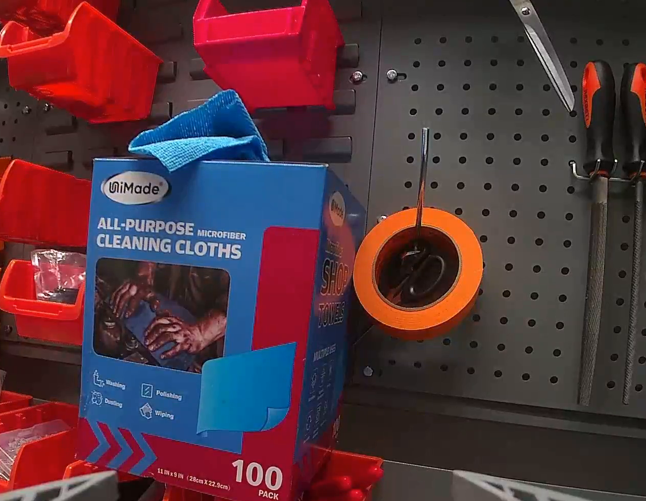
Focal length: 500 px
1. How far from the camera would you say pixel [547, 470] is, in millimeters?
Roughly 464 millimeters.
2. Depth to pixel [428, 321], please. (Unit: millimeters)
Roughly 424 millimeters.
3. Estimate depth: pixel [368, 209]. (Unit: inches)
Looks like 20.4 inches.
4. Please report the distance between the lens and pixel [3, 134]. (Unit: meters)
The depth is 0.668 meters.
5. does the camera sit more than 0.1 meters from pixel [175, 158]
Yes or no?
yes
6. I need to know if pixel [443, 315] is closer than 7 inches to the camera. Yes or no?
no
